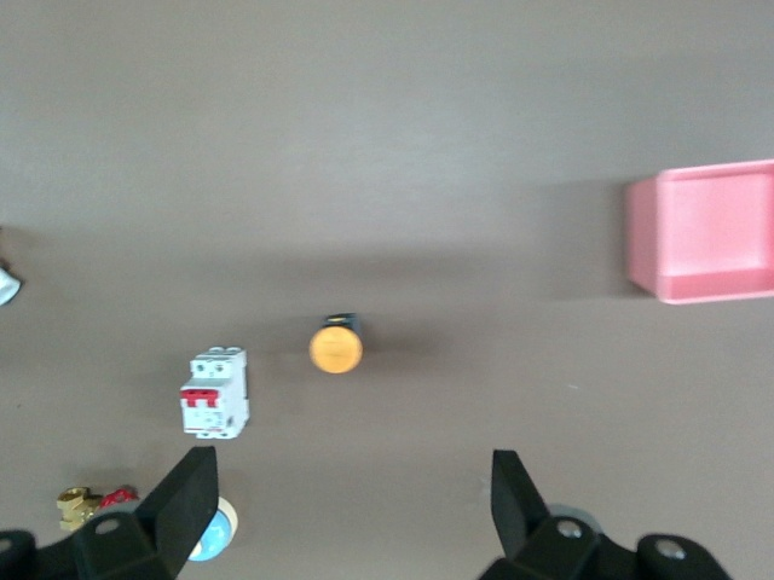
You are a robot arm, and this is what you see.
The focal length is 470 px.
<question>Give me the side offset to the yellow button at column 335, row 351, measured from the fingertips.</question>
<answer>Should be 0.03 m to the left.</answer>
<question>Is the yellow button at column 335, row 351 still farther away than 0.12 m along the line the tool tip is pointing? True or false?</question>
<answer>True</answer>
